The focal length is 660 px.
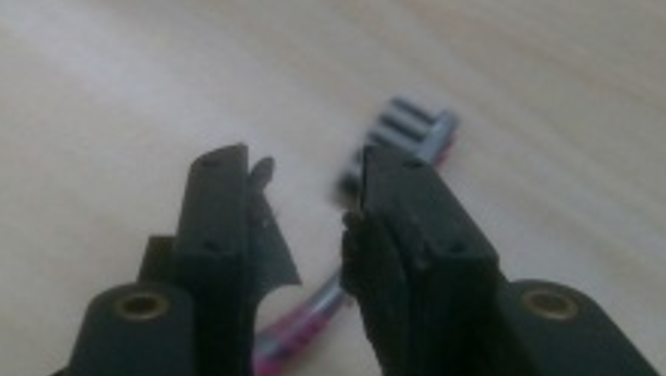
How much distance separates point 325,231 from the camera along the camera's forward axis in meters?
0.154

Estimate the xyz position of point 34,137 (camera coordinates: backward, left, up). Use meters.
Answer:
(-0.150, 0.071, 0.012)

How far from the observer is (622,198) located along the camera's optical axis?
0.168 m

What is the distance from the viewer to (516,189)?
0.164 m

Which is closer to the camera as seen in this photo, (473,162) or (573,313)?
(573,313)

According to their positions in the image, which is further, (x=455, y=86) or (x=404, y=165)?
(x=455, y=86)

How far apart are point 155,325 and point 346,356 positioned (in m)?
0.087

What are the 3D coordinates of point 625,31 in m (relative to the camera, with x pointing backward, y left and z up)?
(-0.181, -0.075, 0.041)

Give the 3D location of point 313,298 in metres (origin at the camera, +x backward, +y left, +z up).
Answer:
(-0.149, 0.005, -0.025)

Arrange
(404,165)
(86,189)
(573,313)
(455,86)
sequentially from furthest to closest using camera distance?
(455,86), (86,189), (404,165), (573,313)

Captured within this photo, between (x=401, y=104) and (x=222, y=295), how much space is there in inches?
3.97

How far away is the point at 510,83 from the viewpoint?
0.564 ft

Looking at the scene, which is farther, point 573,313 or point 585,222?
point 585,222

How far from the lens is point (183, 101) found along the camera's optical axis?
0.518ft

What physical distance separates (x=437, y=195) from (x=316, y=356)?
69mm

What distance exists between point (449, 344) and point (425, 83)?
3.94 inches

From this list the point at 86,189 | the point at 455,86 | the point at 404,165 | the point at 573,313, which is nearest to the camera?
the point at 573,313

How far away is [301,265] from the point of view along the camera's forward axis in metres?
0.151

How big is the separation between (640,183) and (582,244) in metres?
0.022

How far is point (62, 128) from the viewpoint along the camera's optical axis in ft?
0.496

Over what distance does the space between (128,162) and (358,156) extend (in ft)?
0.181

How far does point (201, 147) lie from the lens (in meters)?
0.155

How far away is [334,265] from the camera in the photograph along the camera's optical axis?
0.500 feet
